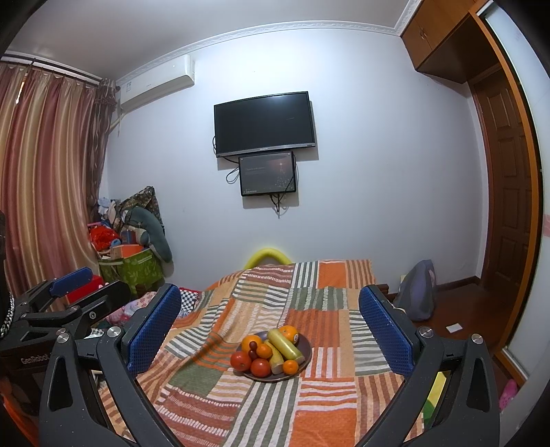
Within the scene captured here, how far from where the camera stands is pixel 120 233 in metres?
1.52

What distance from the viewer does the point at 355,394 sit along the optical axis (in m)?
0.29

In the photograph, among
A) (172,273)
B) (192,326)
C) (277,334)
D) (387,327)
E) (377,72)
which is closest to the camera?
(387,327)

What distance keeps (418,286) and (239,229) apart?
1.42 meters

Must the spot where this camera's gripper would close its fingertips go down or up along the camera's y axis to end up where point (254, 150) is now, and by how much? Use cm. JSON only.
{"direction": "up", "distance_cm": 58.3}

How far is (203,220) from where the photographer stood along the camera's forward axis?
165.3 cm

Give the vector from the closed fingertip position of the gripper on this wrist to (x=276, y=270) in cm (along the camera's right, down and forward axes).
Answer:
(2.9, 13.9, 74.2)

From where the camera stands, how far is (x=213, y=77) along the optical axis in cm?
143.6

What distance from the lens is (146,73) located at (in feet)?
4.48

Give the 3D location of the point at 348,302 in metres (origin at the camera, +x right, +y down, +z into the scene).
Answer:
(0.270, 0.253, 0.661)

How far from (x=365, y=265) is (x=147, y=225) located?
1.61m

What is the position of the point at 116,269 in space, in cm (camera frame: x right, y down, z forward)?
(-120.2, 32.7, 132.8)

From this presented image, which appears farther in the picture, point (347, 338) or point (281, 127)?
point (281, 127)

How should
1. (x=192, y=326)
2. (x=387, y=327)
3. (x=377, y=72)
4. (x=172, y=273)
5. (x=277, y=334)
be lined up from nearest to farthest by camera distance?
1. (x=387, y=327)
2. (x=277, y=334)
3. (x=192, y=326)
4. (x=377, y=72)
5. (x=172, y=273)

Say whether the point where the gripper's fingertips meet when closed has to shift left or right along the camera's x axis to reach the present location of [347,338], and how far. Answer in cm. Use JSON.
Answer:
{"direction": "right", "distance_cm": 20.8}

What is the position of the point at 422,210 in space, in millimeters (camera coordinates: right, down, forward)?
(1230, -139, 1373)

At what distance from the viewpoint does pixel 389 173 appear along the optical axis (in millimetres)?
1376

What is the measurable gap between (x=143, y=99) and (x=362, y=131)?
2001 millimetres

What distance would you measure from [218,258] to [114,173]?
4.709ft

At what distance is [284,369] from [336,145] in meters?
1.44

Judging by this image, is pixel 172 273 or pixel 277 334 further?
pixel 172 273

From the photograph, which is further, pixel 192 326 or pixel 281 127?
pixel 281 127

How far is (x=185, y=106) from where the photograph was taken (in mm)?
1517

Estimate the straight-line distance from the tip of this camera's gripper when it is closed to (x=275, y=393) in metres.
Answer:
0.37

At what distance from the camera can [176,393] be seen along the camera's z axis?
0.32 m

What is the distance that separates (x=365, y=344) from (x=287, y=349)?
0.680 ft

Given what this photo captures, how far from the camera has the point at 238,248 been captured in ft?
5.41
